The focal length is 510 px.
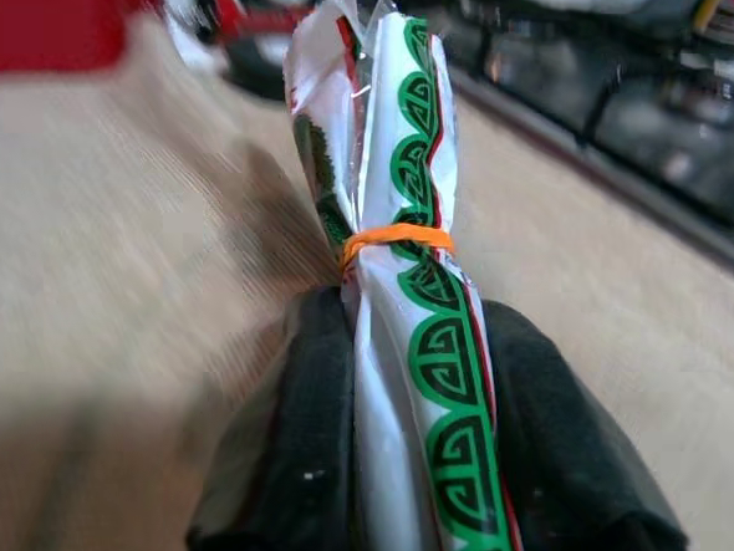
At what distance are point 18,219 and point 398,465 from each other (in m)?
0.156

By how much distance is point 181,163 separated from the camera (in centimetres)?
19.9

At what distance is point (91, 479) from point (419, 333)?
0.080 metres

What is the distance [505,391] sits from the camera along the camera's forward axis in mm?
63

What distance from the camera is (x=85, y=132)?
20.6cm

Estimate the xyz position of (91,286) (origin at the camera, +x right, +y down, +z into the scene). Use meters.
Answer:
(-0.078, 0.003, 0.142)

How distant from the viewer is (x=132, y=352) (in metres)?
0.127

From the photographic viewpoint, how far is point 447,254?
87mm

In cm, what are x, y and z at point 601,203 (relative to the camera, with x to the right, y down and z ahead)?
(10.6, -3.2, 22.8)

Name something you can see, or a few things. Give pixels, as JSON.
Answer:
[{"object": "orange rubber band", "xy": [393, 238]}]

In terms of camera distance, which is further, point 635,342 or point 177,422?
point 635,342

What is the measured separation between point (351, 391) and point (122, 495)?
67 millimetres

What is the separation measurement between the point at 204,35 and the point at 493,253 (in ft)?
0.690

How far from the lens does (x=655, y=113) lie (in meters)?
0.312

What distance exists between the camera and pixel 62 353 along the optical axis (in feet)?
0.409

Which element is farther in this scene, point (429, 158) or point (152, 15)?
point (152, 15)

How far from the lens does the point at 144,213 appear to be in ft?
0.562

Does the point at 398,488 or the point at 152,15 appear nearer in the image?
the point at 398,488
